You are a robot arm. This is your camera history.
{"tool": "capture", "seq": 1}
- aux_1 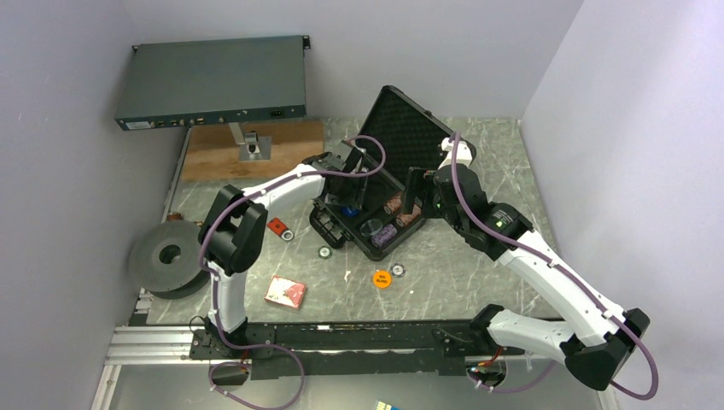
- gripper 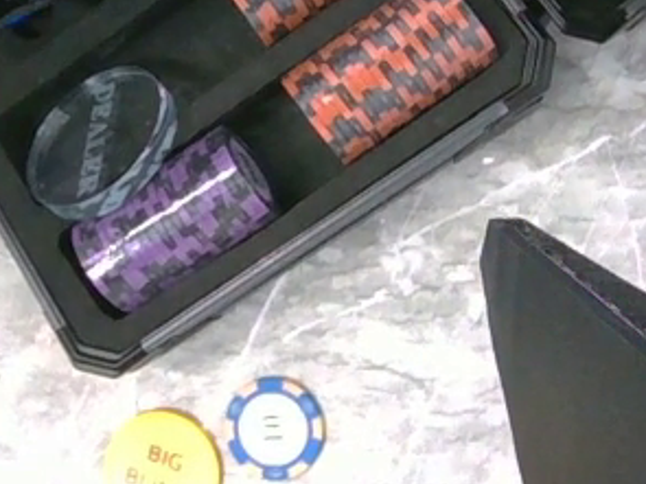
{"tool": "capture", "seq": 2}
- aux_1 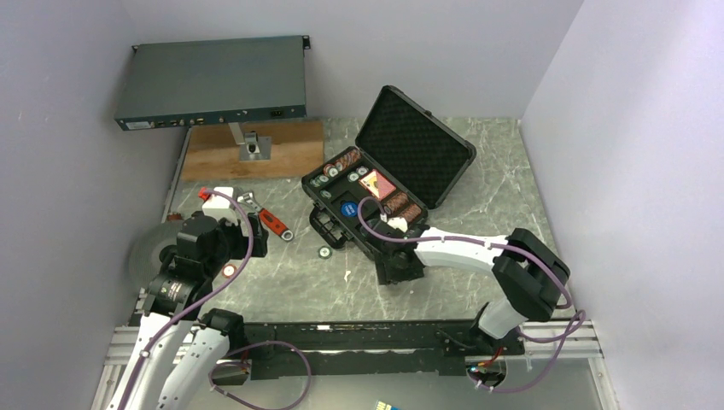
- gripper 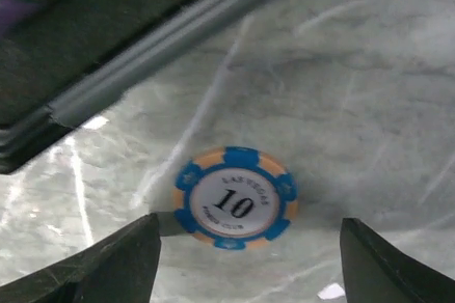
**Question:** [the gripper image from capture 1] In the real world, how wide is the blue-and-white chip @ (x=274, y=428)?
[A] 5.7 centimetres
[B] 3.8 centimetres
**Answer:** B

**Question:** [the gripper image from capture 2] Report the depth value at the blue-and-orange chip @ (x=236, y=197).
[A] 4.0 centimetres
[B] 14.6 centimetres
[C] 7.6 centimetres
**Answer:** B

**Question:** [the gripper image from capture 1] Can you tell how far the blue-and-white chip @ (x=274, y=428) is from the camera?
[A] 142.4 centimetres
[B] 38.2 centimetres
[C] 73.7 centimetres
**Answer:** B

